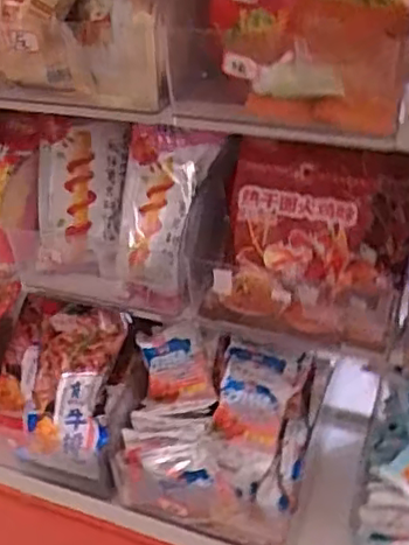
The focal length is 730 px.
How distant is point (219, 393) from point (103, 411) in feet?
0.521

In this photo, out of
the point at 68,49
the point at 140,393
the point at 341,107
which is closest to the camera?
the point at 341,107

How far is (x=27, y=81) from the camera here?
0.773 meters

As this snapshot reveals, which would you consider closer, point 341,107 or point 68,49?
point 341,107

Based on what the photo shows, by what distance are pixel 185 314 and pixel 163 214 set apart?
12.8 centimetres

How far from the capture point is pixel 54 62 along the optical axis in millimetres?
753

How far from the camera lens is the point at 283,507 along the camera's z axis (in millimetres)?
857

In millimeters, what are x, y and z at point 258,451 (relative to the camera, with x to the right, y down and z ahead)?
(62, 208, 859)

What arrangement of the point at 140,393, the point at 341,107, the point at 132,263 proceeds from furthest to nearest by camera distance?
the point at 140,393 > the point at 132,263 > the point at 341,107

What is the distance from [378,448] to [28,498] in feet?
1.579

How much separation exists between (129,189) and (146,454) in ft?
1.054

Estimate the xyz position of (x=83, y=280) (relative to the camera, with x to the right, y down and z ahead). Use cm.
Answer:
(-15.3, 1.0, 90.9)

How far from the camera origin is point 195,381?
2.987 feet

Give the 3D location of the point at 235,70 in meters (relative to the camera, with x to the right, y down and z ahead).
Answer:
(0.029, -0.190, 0.677)

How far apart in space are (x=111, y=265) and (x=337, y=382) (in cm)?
36.4

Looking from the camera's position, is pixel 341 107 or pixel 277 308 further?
pixel 277 308

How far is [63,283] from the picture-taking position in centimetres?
91.2

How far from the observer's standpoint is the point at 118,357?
0.955 m

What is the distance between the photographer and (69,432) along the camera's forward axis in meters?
0.928

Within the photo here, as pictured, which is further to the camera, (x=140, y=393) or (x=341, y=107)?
(x=140, y=393)

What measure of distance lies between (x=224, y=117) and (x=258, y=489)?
431 millimetres

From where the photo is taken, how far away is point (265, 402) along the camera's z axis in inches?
34.24

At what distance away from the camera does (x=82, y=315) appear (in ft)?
3.223
